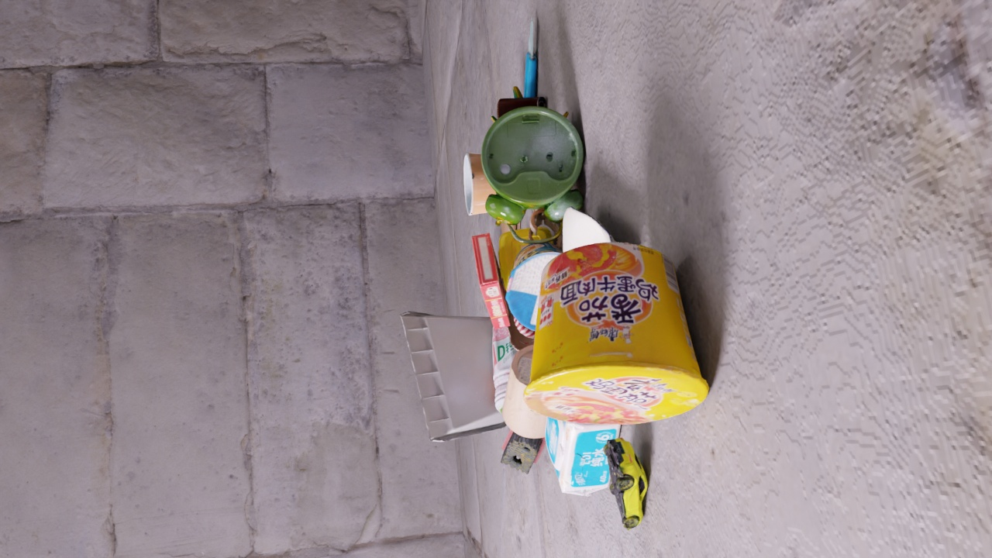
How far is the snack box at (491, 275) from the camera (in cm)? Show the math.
Endpoints: (479, 234), (500, 328)
True size ≈ 13.1 cm
Size in the image = √((500 - 479)² + (328 - 234)²) = 96 px
Focal length ≈ 710 px
Distance from the camera = focal length × true size / size in the image = 710 × 13.1 / 96 = 96.9 cm
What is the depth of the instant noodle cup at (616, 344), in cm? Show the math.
Endpoints: (525, 388), (708, 386)
True size ≈ 14.4 cm
Size in the image = √((708 - 525)² + (388 - 386)²) = 183 px
Distance from the camera = focal length × true size / size in the image = 710 × 14.4 / 183 = 55.9 cm
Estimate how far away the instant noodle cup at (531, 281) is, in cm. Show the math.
Endpoints: (549, 243), (522, 326)
True size ≈ 10.6 cm
Size in the image = √((549 - 522)² + (326 - 243)²) = 87 px
Distance from the camera = focal length × true size / size in the image = 710 × 10.6 / 87 = 86.5 cm
